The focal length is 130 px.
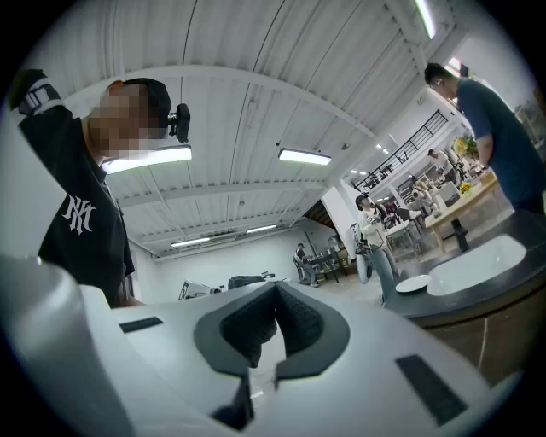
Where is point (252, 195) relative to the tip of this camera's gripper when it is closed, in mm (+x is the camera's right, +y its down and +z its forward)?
(-580, -689, 3253)

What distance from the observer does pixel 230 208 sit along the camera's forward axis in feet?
11.562

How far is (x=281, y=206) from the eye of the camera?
460.2cm

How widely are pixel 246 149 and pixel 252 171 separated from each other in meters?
0.559

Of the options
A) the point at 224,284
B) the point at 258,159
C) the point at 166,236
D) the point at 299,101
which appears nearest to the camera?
the point at 299,101

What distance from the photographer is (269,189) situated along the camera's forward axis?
3.036 metres

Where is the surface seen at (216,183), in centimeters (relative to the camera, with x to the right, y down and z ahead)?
(-121.2, -74.0, 247.2)

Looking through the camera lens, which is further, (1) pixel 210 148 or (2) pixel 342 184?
(2) pixel 342 184

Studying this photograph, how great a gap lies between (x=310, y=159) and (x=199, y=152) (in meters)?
1.960

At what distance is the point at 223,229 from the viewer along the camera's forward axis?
4.000 metres

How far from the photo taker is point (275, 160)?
249.2cm

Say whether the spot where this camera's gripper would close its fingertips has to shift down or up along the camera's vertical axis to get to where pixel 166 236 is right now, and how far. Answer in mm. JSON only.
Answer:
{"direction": "down", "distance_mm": 467}

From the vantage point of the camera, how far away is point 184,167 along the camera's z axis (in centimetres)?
182.8

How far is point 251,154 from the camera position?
2145 mm

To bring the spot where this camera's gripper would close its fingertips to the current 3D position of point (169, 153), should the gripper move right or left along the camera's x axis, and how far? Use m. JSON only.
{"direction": "left", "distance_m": 1.239}

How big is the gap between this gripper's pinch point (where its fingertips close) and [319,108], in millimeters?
2562

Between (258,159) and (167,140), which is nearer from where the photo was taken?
(167,140)

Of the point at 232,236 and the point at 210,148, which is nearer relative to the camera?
the point at 210,148

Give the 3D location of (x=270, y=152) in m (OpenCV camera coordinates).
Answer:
(-0.079, -1.275, 2.271)

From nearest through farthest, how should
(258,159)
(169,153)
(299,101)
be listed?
1. (169,153)
2. (299,101)
3. (258,159)

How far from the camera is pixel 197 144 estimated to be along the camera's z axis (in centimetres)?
158.4

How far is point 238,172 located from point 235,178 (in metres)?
0.172

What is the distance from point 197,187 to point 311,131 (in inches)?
97.36

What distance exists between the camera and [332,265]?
4051 millimetres

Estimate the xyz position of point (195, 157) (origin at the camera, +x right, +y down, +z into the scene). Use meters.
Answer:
(-1.269, -0.999, 1.759)

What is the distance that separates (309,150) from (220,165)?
184.4cm

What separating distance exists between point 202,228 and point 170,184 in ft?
6.593
